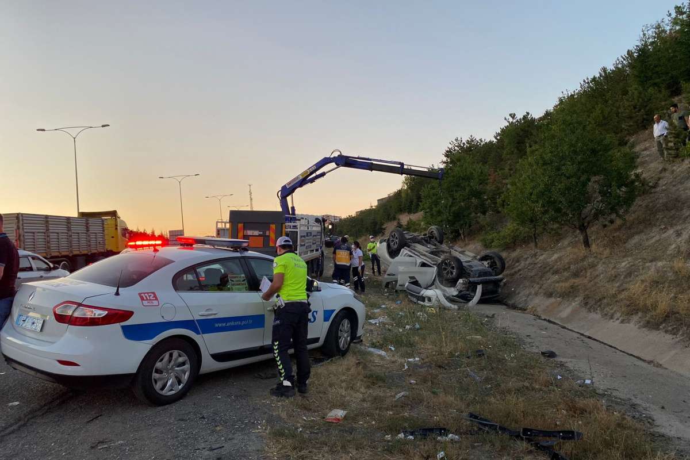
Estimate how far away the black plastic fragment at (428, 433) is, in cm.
417.6
